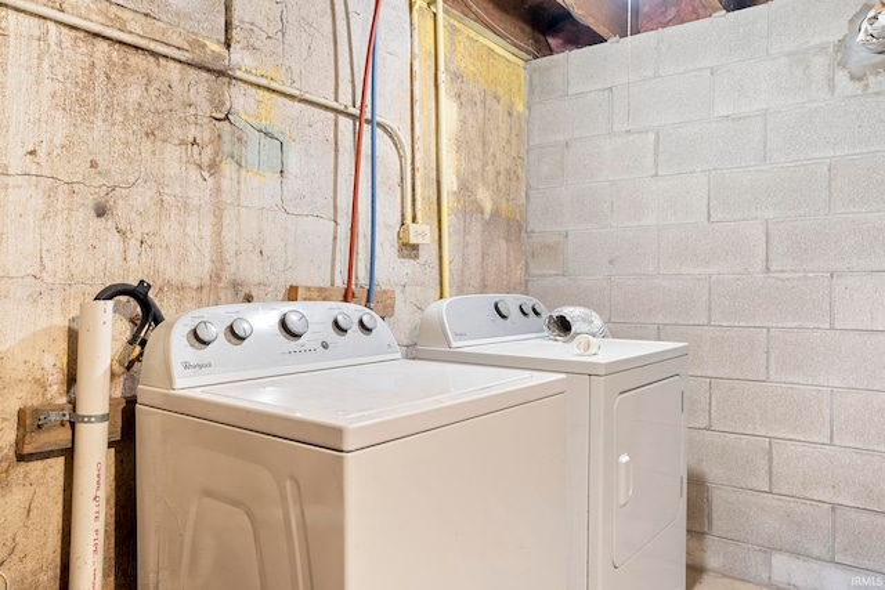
* **the cinder block seen at [769, 192] distance from lens (m):** 2.48
* **measured depth of the dryer venting hose seen at [574, 324] (m):** 2.29
* **the point at [219, 406]–the dryer venting hose seen at [574, 324] distance (m):** 1.18
